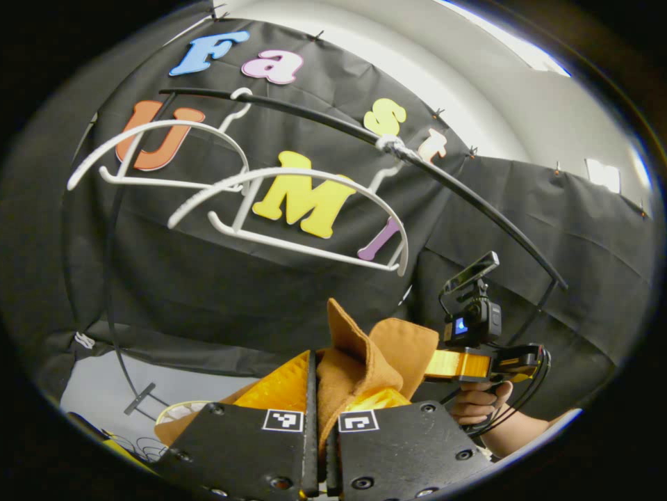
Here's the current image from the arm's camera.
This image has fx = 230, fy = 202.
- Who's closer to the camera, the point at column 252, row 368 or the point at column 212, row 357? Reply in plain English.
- Between the point at column 252, row 368 and the point at column 212, row 357, the one that comes first in depth is the point at column 212, row 357.
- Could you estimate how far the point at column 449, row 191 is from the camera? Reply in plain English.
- The camera is separated from the point at column 449, row 191 by 96.4 centimetres.
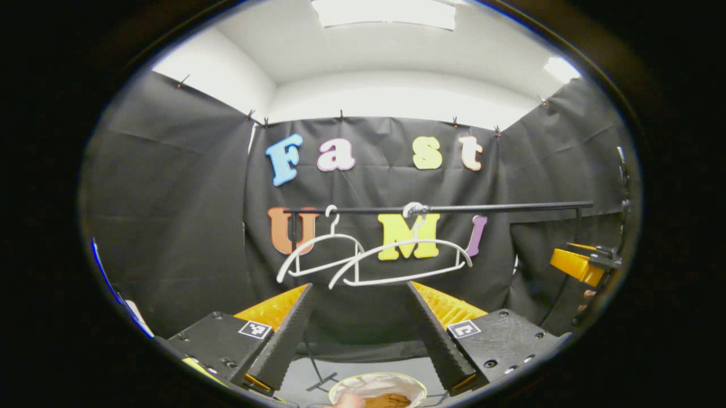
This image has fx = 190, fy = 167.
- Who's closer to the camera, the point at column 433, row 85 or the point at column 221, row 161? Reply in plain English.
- Between the point at column 433, row 85 and the point at column 221, row 161, the one that comes first in depth is the point at column 221, row 161.
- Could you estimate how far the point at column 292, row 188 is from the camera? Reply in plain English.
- The camera is separated from the point at column 292, row 188 by 93.3 centimetres.
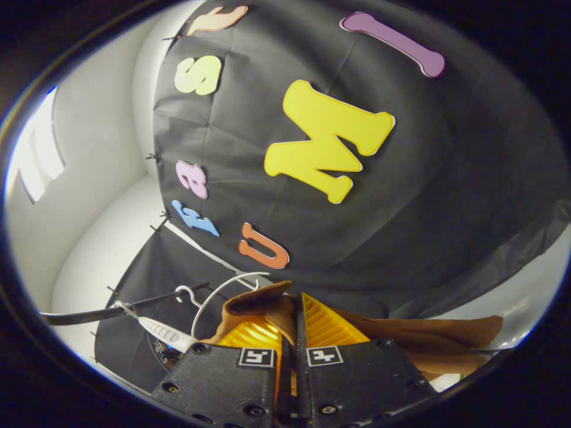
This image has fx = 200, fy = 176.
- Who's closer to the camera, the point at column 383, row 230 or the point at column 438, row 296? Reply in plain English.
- Between the point at column 383, row 230 and the point at column 438, row 296, the one that comes first in depth is the point at column 383, row 230.
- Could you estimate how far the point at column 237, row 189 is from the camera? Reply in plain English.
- The camera is separated from the point at column 237, row 189 by 72.2 centimetres.
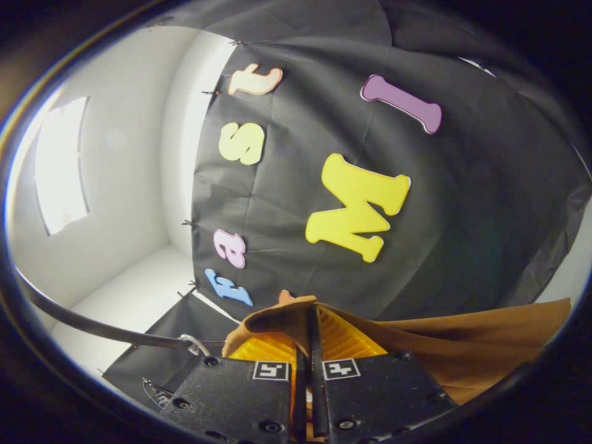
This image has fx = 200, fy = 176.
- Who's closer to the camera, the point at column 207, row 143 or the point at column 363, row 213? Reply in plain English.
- Between the point at column 207, row 143 and the point at column 363, row 213, the one that comes first in depth is the point at column 363, row 213.
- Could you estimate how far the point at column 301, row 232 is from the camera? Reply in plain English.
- The camera is separated from the point at column 301, row 232 by 72.7 centimetres.
